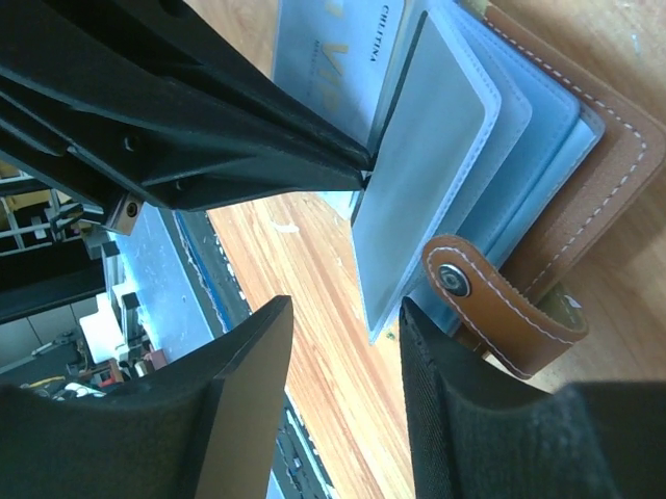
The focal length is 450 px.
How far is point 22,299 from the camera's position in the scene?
3.989 metres

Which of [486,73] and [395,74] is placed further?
[395,74]

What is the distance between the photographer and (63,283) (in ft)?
13.858

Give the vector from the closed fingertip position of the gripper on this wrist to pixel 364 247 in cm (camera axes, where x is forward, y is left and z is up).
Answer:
(1.2, -0.8, 1.9)

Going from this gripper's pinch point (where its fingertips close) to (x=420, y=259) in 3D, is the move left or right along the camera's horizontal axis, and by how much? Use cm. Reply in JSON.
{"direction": "right", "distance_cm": 2.1}

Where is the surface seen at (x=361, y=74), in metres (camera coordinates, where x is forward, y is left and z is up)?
(0.151, -0.010, 0.059)

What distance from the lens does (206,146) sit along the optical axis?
5.89 inches

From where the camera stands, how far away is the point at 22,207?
4357mm

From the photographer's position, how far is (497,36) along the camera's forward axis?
0.340 feet

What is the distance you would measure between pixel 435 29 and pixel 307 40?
63 mm

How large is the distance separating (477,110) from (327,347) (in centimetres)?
18.6

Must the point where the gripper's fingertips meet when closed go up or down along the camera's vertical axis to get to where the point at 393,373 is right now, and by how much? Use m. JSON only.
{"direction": "down", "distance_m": 0.039}

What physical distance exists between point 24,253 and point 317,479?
4.940 metres

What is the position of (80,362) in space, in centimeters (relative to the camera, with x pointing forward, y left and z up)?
(104.5, 57.0, -25.6)

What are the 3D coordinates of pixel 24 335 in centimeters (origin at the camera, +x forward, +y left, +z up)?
(387.0, 256.6, -71.6)

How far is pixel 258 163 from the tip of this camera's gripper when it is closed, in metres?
0.057

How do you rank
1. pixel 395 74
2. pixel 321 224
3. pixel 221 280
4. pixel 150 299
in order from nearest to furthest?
pixel 395 74, pixel 321 224, pixel 221 280, pixel 150 299

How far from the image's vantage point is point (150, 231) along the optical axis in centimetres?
56.6

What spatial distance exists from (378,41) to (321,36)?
2.8 centimetres

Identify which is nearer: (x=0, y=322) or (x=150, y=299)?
(x=150, y=299)

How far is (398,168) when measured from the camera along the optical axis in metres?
0.138

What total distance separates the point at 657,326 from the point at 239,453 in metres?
0.101

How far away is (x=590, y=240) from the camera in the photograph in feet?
0.317

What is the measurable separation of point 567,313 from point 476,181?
4.0cm

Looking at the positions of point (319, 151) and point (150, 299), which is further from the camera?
point (150, 299)

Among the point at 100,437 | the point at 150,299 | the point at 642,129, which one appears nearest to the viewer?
the point at 100,437

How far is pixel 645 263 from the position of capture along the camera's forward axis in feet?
0.338
